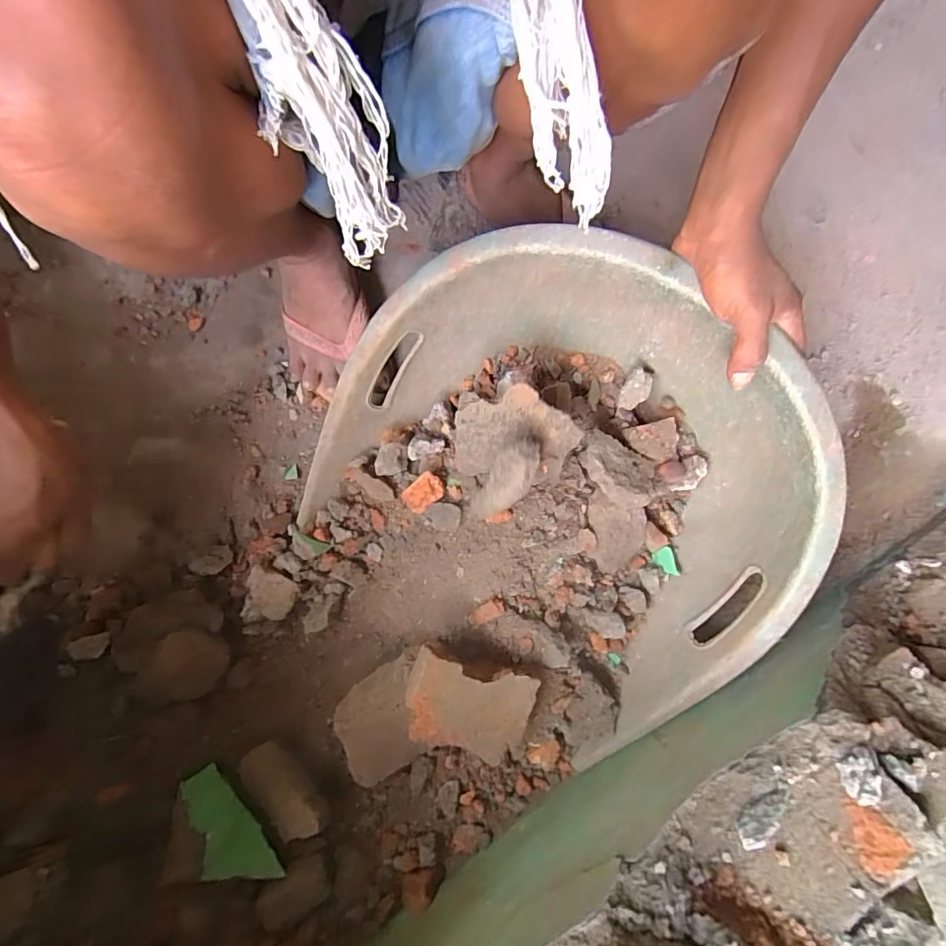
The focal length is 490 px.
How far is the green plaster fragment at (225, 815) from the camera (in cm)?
43.2
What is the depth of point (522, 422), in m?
0.43
